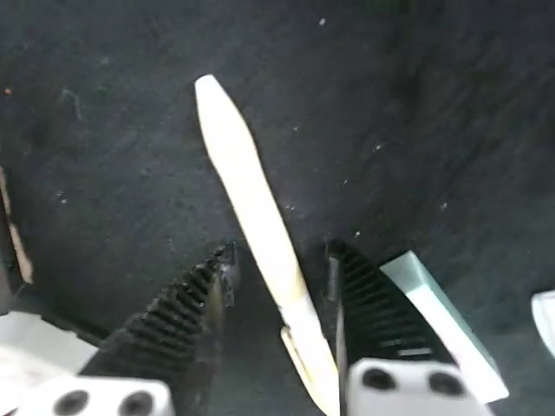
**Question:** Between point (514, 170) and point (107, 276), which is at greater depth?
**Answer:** Point (107, 276).

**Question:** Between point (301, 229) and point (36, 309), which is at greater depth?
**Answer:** Point (36, 309).

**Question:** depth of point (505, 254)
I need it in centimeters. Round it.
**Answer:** Approximately 12 centimetres.

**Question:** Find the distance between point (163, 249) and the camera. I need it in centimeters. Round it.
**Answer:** Approximately 13 centimetres.

